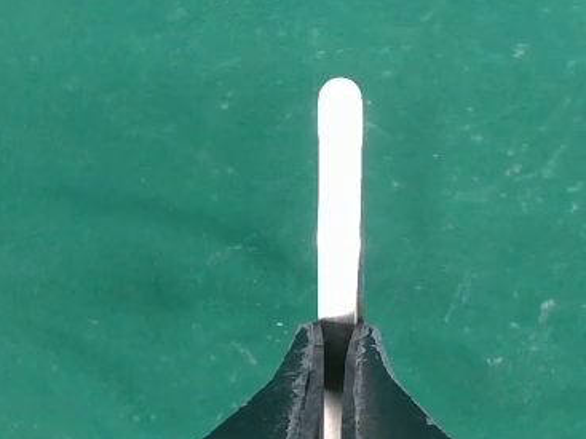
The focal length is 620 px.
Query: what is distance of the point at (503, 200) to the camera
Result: about 0.197 m
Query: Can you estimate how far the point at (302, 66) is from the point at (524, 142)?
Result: about 0.074 m
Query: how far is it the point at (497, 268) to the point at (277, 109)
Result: about 0.089 m
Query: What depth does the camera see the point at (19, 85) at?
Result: about 0.207 m
